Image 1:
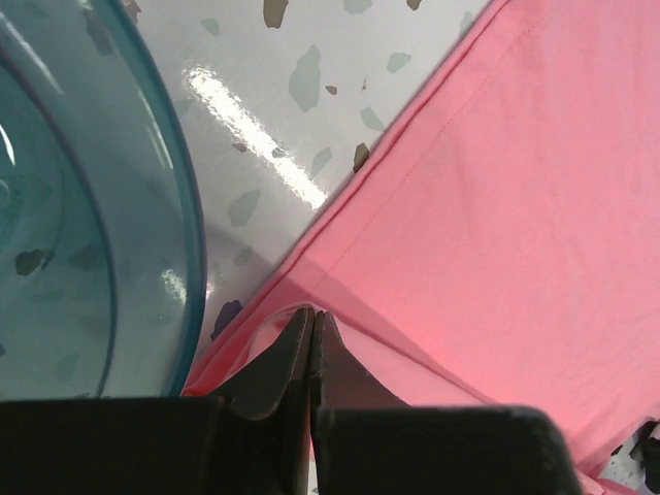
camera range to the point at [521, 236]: 0.247m.
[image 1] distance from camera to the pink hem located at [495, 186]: 0.219m.
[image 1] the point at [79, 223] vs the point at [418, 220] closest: The point at [79, 223].
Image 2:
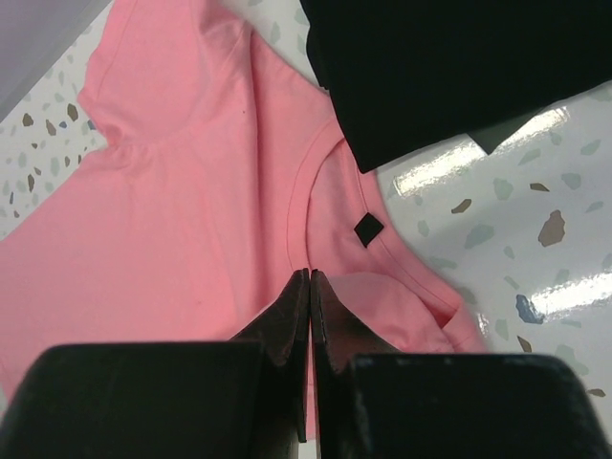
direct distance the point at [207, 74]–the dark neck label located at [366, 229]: 0.184m.
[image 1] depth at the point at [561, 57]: 0.203m.
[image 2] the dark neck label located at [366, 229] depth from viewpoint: 0.269m.
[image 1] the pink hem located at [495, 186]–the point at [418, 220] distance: 0.053m.
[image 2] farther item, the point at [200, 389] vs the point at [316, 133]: The point at [316, 133].
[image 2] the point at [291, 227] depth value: 0.297m.
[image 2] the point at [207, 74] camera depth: 0.308m.
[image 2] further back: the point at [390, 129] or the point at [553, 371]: The point at [390, 129].
